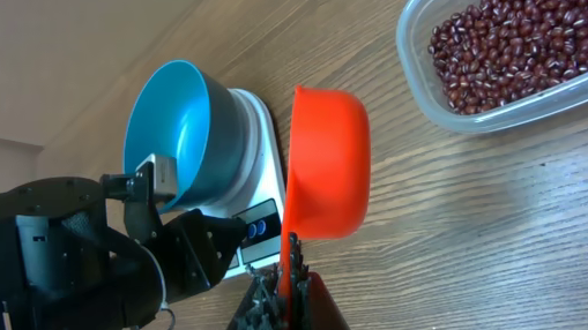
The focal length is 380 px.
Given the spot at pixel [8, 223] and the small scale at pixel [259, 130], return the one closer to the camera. The spot at pixel [8, 223].
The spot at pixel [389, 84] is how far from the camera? Roughly 345 mm.
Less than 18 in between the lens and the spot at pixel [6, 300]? Yes.
